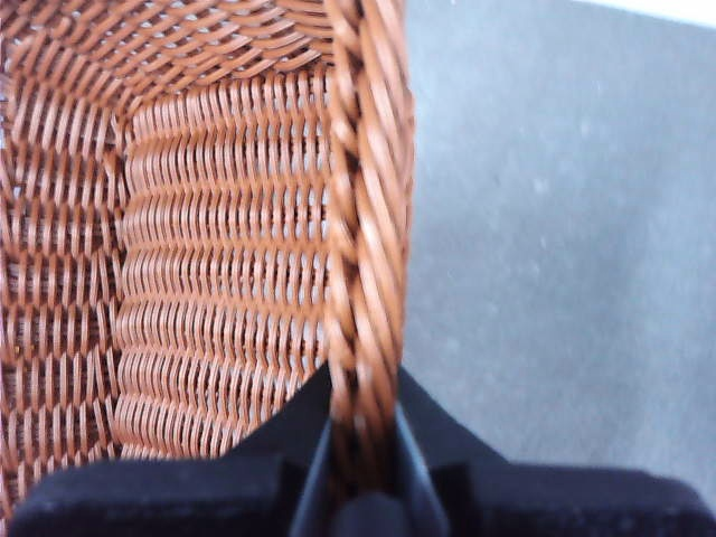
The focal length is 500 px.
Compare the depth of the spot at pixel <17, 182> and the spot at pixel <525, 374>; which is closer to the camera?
The spot at pixel <17, 182> is nearer the lens.
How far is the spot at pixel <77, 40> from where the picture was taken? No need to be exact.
It's about 0.21 m away.
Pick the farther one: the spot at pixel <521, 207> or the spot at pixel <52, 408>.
The spot at pixel <521, 207>.
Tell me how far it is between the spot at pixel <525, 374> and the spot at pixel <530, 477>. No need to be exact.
Roughly 0.37 m.
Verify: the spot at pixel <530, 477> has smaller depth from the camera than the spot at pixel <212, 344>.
yes
